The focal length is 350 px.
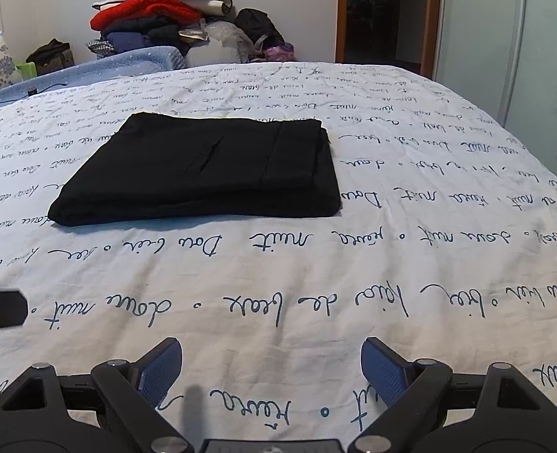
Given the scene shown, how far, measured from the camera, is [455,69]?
121.4cm

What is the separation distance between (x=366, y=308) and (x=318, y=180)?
0.455 ft

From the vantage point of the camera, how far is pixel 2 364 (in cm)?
15.6

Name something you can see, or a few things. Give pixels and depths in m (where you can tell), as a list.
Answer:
- doorway (383, 7): 3.189 m
- frosted wardrobe door (554, 67)

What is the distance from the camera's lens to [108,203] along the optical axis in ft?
0.891

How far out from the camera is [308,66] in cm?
77.1

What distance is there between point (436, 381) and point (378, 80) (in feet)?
2.316

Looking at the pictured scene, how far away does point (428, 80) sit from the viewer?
2.323 feet

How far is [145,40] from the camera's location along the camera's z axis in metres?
1.727

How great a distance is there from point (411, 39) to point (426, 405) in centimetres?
403.6

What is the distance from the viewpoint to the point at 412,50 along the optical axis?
10.662 feet

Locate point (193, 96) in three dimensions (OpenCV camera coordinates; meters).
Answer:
(-0.150, -0.236, 0.585)

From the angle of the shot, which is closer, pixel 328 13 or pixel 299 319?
pixel 299 319

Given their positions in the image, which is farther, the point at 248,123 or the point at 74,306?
the point at 248,123

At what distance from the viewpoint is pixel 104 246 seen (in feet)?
0.816

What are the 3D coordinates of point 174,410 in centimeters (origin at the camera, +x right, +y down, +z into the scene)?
(-5.1, 8.8, 14.6)

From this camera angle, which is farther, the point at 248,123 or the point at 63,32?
the point at 63,32

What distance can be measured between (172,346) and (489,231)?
265mm
